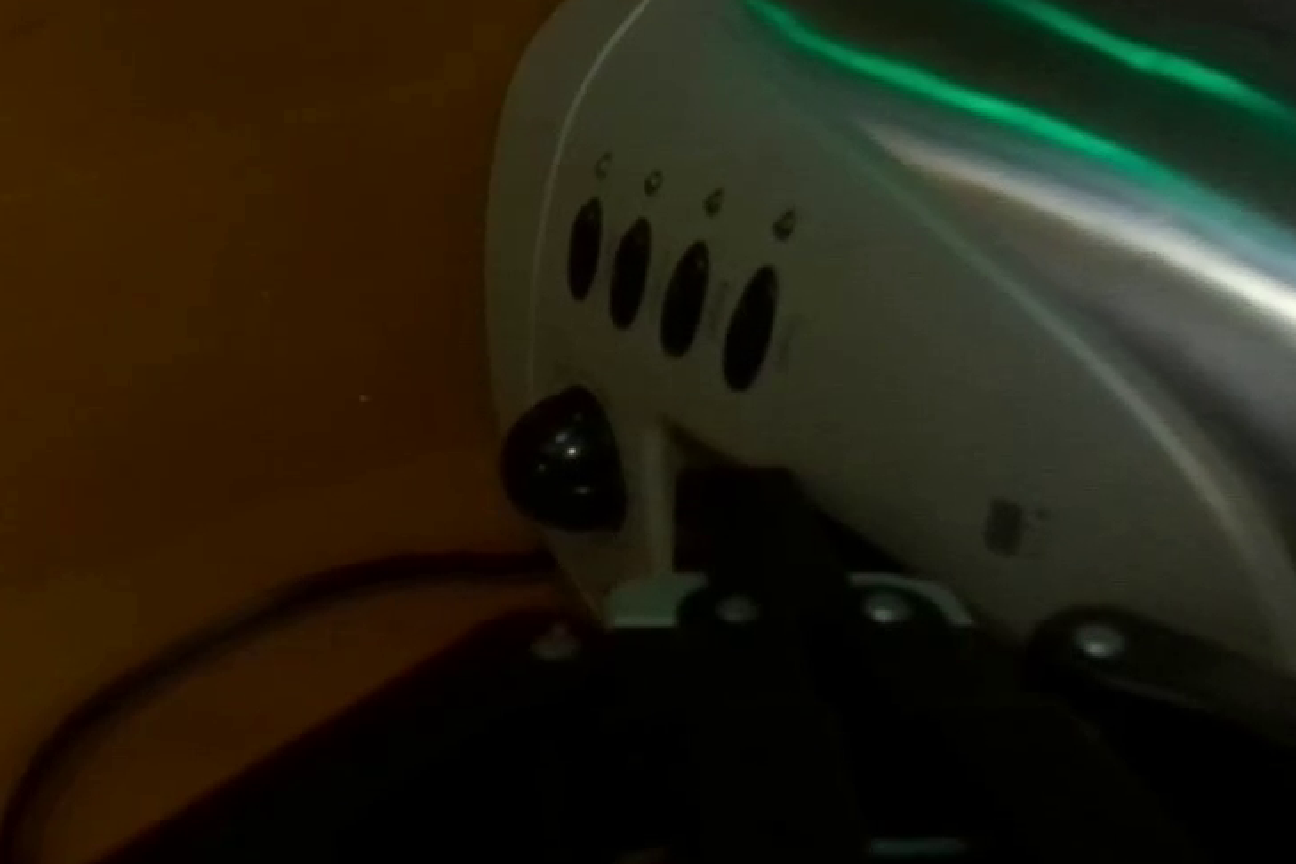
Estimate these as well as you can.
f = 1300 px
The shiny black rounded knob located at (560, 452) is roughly 2 cm across.
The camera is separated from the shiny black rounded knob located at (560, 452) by 21 cm.
